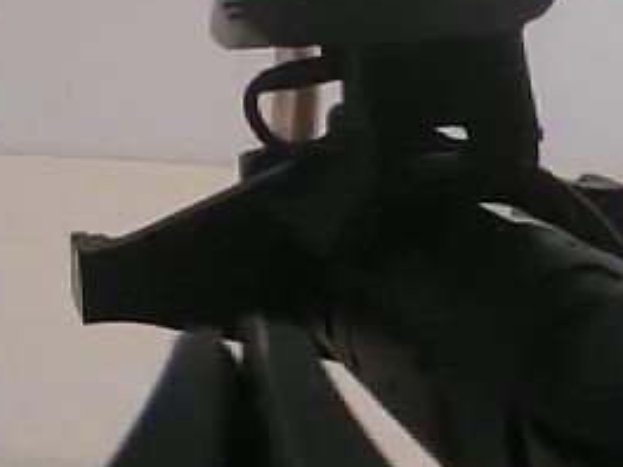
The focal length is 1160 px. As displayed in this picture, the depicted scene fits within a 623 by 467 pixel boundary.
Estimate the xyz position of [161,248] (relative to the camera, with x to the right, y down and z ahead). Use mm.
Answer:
(-35, 4, 271)

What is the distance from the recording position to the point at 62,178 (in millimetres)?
746

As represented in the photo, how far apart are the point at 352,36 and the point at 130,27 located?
0.51 m

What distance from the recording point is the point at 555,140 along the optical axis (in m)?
0.93

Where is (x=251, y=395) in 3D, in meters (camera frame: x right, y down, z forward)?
(-0.005, 0.014, 0.103)

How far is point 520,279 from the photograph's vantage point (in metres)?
0.23

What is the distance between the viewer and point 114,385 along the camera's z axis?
55.0 centimetres

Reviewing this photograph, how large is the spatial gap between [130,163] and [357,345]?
0.55 m

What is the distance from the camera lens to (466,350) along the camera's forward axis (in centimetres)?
22.5

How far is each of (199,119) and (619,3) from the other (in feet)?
1.09

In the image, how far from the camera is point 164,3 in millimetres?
735

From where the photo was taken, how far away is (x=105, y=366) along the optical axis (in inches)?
22.14

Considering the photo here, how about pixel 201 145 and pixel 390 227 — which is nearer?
pixel 390 227

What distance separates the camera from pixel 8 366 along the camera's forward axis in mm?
541

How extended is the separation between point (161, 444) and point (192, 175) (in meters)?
0.71

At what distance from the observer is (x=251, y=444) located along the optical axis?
3.87 inches

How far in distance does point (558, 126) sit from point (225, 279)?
0.68 m

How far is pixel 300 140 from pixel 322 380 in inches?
7.61

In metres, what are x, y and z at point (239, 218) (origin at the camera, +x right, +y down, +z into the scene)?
(-0.018, -0.004, 0.284)
